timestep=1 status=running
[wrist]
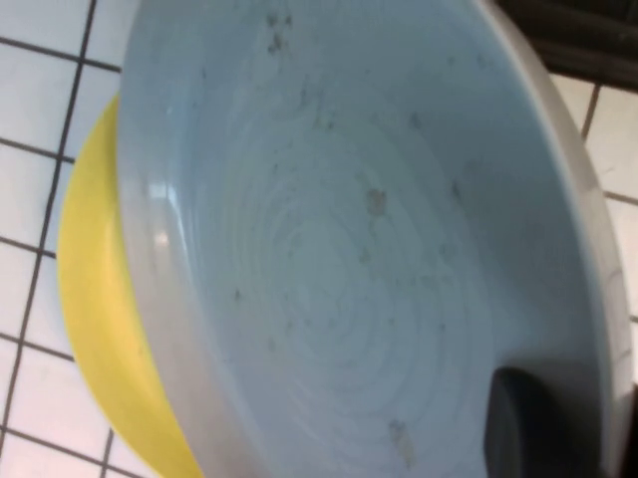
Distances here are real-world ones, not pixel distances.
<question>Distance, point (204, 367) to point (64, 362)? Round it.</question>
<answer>14 cm.</answer>
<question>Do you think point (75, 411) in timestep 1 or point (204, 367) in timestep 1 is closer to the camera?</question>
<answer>Point (204, 367) in timestep 1.</answer>
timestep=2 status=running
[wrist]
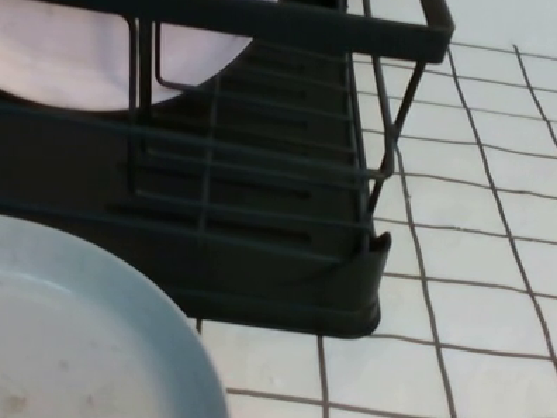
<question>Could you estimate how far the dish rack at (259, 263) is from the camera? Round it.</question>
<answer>30 cm.</answer>
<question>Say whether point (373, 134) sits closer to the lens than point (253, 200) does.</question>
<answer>No.</answer>
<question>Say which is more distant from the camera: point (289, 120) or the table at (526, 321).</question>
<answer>Point (289, 120).</answer>
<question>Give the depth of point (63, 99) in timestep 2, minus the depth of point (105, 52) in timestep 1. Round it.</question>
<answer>8 cm.</answer>
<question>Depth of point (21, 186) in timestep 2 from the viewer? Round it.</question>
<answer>33 cm.</answer>
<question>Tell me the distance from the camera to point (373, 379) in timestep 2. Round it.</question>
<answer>30 cm.</answer>
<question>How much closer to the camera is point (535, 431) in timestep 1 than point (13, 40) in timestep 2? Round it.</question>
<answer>28 cm.</answer>
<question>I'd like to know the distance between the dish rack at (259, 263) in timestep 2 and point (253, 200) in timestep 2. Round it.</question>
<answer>6 cm.</answer>
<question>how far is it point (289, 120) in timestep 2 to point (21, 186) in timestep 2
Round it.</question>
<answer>13 cm.</answer>
